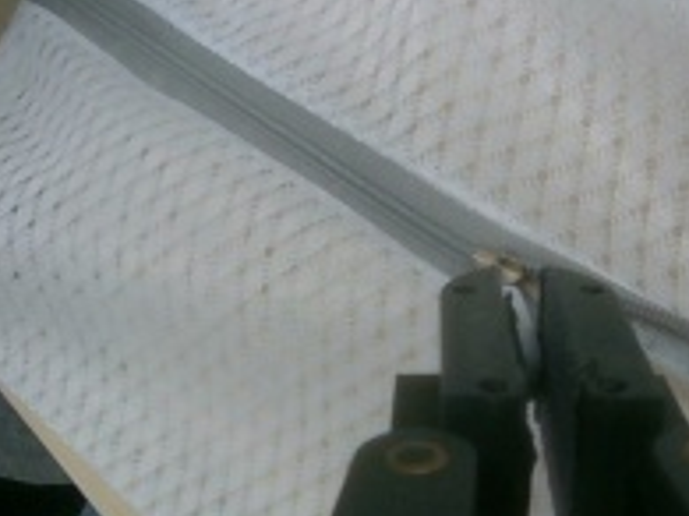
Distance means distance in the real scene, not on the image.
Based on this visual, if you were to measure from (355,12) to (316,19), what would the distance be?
0.01m

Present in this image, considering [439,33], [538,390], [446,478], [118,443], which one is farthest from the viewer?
[118,443]

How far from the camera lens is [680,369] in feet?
0.43

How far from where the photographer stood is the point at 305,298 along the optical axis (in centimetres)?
17.0

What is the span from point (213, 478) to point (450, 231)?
0.08 meters

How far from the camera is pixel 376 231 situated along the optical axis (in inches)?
6.47

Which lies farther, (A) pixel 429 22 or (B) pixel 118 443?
(B) pixel 118 443

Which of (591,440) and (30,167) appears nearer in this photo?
(591,440)

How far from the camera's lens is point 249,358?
0.17 meters

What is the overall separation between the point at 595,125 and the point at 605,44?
16 mm

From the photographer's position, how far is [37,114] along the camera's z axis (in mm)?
211

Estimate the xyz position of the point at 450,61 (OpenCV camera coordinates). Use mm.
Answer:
(23, -41, 162)

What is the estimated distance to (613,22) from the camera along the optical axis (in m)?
0.14

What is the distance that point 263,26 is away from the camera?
186 mm

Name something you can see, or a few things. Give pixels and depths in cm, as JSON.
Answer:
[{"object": "grey zipper", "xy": [238, 104], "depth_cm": 18.6}]

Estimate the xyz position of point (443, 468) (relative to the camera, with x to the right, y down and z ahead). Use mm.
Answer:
(9, 19, 68)

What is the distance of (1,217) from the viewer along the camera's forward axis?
0.21 metres

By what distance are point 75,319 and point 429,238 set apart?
0.09 metres
